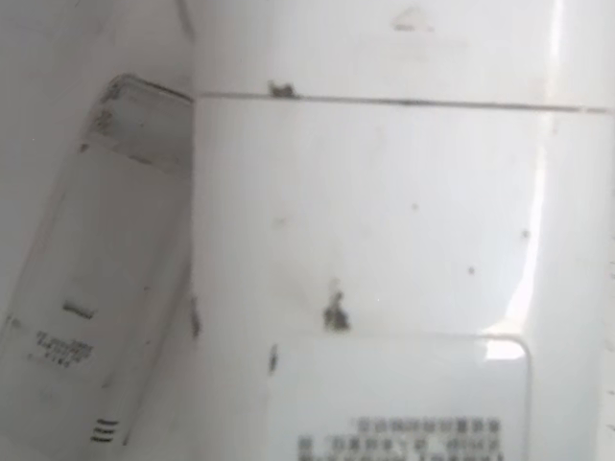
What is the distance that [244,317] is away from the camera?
0.083m

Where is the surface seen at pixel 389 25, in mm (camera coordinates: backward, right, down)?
(-75, 10, -23)

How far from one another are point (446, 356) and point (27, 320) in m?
0.210

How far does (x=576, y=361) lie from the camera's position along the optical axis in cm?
8.2

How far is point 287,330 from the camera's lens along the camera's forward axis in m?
0.082

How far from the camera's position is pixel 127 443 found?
0.261m

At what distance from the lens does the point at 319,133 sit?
7.8 cm

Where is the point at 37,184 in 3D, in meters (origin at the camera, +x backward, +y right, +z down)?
(-0.274, -0.106, -0.019)

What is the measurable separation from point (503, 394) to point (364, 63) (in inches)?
1.65

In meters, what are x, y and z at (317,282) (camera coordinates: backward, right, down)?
(-0.081, 0.002, 0.005)

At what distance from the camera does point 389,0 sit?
7.5cm

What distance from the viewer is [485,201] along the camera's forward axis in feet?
0.253

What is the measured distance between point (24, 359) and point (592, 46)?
0.233m

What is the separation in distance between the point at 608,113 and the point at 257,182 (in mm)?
45

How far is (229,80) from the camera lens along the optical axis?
8.1 centimetres

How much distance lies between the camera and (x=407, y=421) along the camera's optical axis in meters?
0.082

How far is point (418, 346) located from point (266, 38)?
0.040 metres
